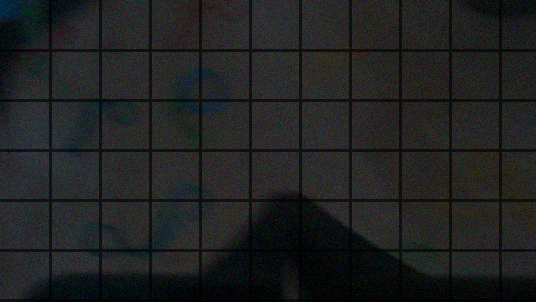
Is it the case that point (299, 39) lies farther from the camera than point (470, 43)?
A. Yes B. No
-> A
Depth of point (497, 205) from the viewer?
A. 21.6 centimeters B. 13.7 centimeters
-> A
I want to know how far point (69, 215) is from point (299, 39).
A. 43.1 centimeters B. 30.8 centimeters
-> B
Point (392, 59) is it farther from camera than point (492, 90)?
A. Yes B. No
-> A
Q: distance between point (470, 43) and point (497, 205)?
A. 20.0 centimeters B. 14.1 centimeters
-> B
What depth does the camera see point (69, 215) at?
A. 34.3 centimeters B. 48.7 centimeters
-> A
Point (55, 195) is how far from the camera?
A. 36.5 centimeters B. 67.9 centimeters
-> A
